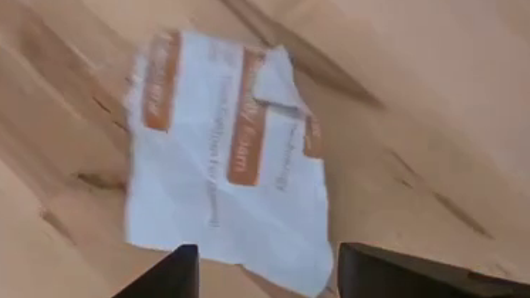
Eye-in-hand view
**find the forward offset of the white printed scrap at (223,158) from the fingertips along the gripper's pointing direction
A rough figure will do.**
5 cm

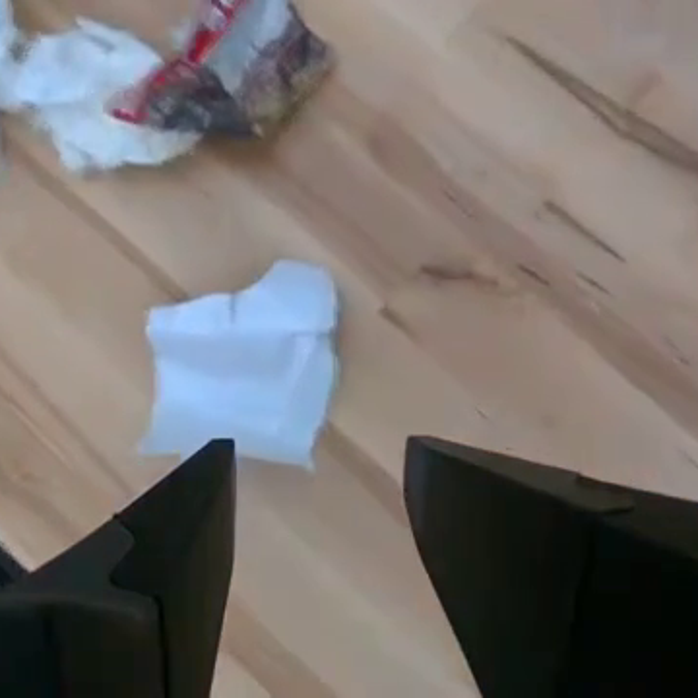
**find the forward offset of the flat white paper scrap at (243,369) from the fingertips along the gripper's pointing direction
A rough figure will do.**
13 cm

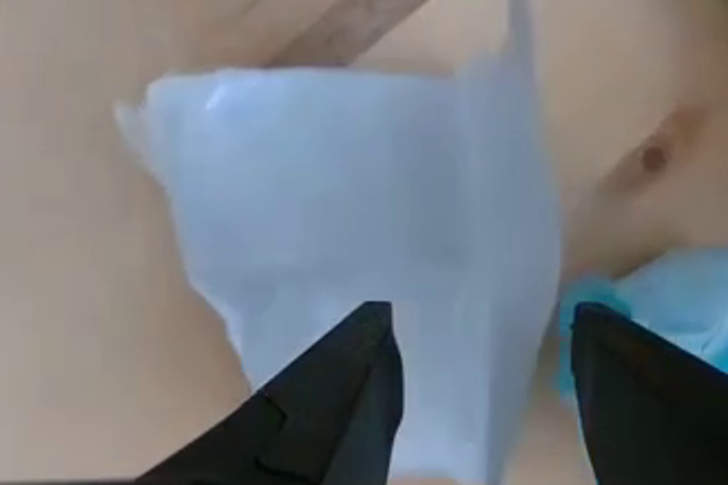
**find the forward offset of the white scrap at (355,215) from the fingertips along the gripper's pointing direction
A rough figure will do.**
2 cm

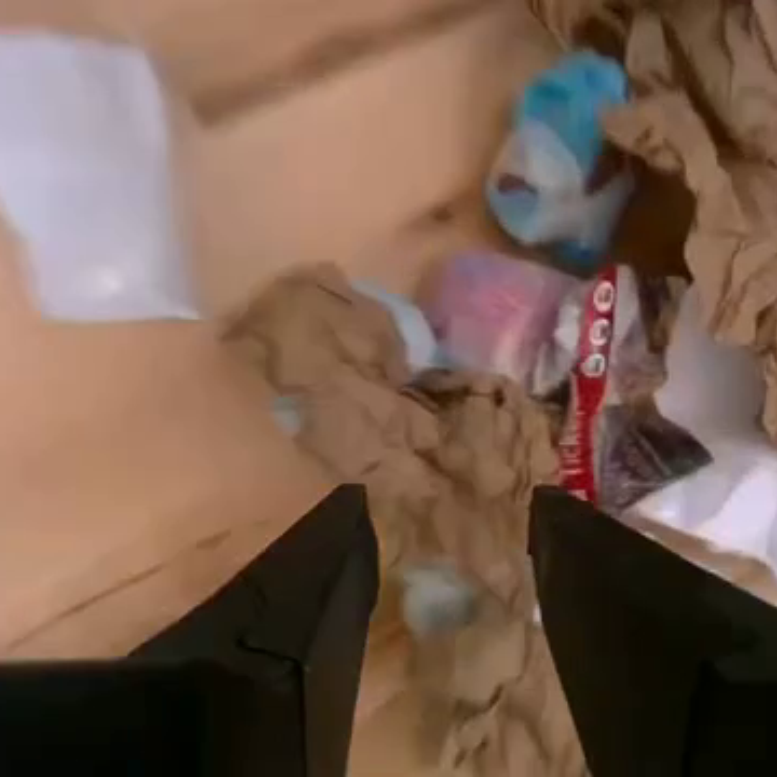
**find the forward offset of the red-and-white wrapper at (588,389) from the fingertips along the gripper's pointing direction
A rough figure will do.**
6 cm

